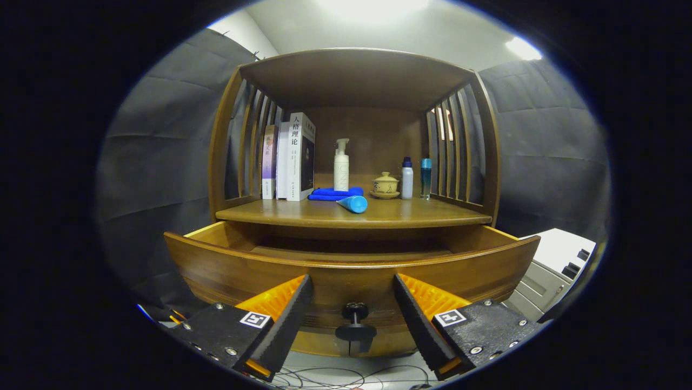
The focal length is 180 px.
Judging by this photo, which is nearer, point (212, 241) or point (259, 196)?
point (212, 241)

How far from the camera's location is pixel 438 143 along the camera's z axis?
465mm

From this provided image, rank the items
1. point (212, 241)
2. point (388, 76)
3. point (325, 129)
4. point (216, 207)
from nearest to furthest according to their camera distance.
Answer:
point (212, 241) < point (216, 207) < point (388, 76) < point (325, 129)

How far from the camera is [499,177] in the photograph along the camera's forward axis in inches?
9.23

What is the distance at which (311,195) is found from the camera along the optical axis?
1.500 feet

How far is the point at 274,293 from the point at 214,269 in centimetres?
11.2

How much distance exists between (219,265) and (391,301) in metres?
0.184

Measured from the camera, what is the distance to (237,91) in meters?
0.243

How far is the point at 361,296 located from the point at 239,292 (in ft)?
0.446

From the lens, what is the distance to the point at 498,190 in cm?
23.9

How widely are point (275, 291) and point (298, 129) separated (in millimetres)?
423

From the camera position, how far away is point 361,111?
0.552 metres

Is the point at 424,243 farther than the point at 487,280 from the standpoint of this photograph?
Yes

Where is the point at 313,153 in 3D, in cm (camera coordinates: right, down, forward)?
(-12.2, -18.6, 55.7)

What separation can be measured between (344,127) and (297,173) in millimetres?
278

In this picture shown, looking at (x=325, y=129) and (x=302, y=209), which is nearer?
(x=302, y=209)

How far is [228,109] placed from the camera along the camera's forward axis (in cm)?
23.9

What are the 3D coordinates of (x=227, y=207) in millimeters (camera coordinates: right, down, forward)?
(-250, 13, 296)

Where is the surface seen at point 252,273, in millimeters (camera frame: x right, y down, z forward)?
(-97, 80, 142)

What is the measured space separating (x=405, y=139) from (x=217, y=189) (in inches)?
22.88

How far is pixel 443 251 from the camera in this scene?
0.379 m

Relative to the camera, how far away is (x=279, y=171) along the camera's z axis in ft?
1.435

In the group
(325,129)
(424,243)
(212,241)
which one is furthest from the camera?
(325,129)
